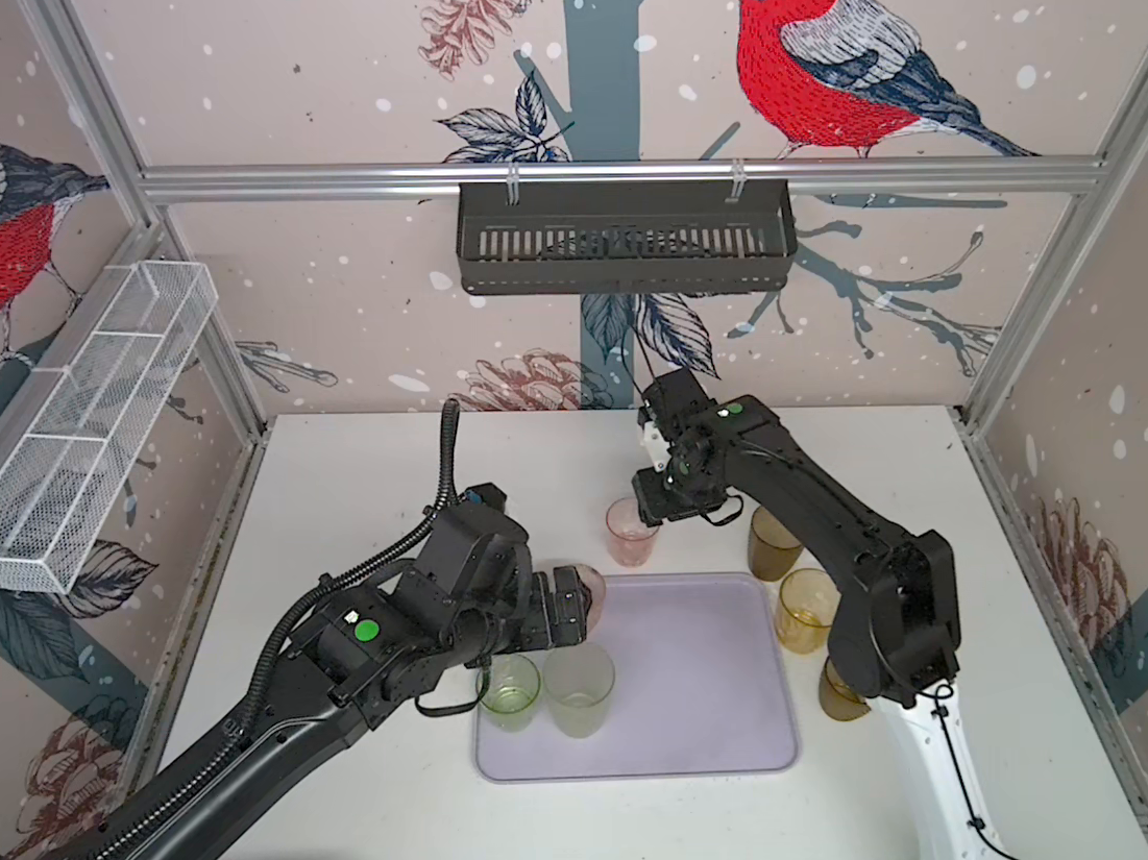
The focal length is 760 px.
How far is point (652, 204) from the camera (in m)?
0.95
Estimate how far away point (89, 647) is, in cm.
87.4
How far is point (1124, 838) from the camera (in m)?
0.83
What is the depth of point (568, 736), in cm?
89.2
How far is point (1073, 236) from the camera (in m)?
0.99
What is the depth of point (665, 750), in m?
0.88
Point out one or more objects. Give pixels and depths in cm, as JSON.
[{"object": "white wire mesh shelf", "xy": [30, 532], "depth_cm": 70.4}, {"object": "black hanging wire basket", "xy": [550, 239], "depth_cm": 107.5}, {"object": "aluminium back crossbar", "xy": [1071, 176], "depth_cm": 92.6}]
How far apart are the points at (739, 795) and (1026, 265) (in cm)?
82.0
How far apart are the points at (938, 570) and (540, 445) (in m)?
0.73
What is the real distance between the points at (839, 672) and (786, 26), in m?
0.70
